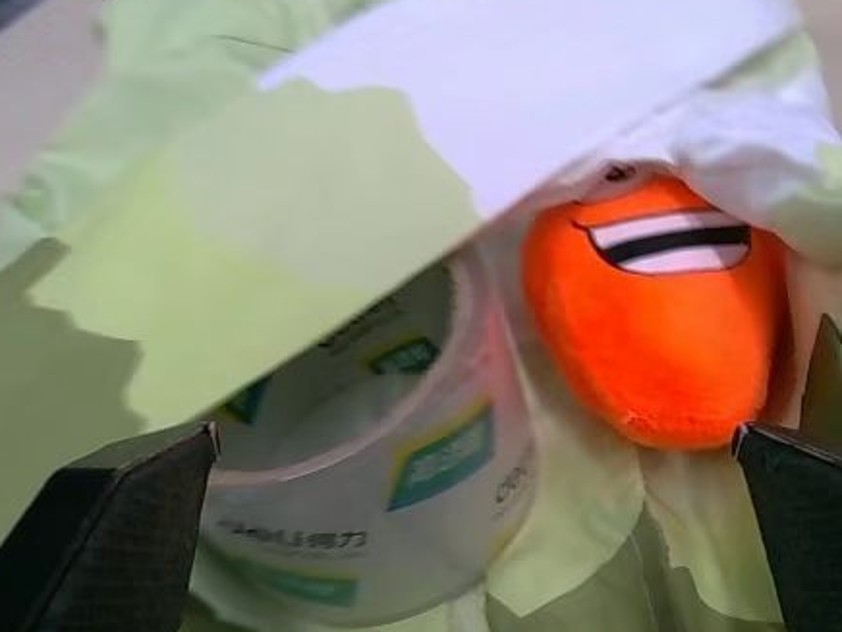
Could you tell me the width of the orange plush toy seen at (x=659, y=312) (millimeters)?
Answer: 48
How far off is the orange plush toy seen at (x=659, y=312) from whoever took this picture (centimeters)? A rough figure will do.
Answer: 14
